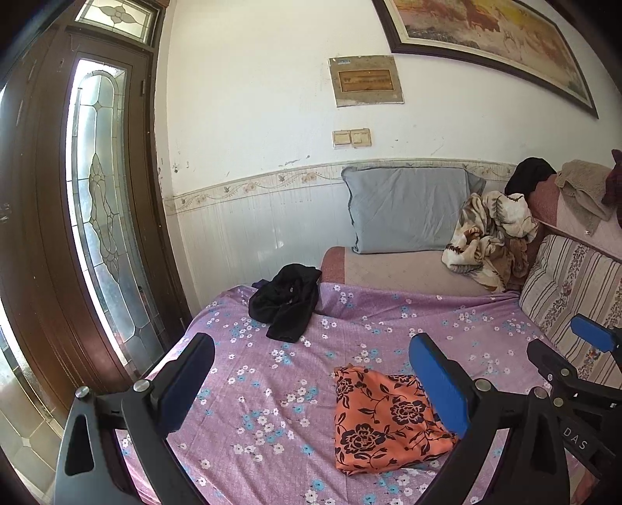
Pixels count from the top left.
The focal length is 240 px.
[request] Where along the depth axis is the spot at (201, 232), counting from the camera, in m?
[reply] 1.224 m.
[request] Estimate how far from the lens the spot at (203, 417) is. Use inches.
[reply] 18.3 in.
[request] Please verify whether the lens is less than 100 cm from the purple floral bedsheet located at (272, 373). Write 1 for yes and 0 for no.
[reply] 1
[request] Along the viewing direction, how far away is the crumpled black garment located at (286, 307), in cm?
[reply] 84.9 cm.
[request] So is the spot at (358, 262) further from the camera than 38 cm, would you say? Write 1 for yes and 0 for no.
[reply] 1
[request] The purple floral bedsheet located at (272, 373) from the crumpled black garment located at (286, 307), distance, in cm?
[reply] 27.2 cm.
